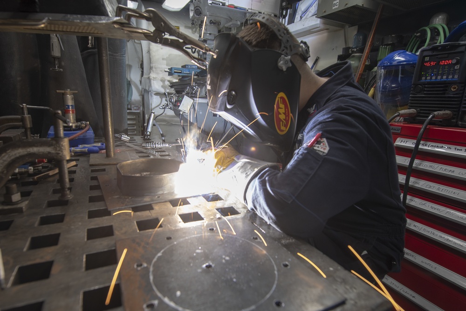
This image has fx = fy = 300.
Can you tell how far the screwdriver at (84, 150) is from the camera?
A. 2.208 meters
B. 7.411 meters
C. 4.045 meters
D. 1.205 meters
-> D.
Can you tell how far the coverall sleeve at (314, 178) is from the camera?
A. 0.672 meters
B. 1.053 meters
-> A.
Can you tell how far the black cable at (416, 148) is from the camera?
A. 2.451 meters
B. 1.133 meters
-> B.
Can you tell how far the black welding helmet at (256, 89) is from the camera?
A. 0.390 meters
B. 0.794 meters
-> B.
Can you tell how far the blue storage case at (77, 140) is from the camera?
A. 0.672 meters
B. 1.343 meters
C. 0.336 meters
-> B.
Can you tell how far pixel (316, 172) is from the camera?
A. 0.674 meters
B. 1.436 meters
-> A.
